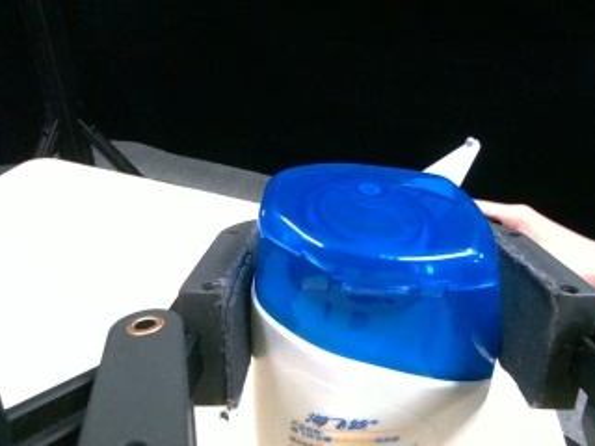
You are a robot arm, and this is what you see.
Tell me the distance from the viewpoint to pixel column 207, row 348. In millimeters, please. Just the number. 74
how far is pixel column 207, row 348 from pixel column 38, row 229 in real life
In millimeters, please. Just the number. 418
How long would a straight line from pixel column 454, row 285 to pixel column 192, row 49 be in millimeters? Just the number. 1472
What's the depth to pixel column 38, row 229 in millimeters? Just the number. 418
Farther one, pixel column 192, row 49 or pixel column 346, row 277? pixel column 192, row 49
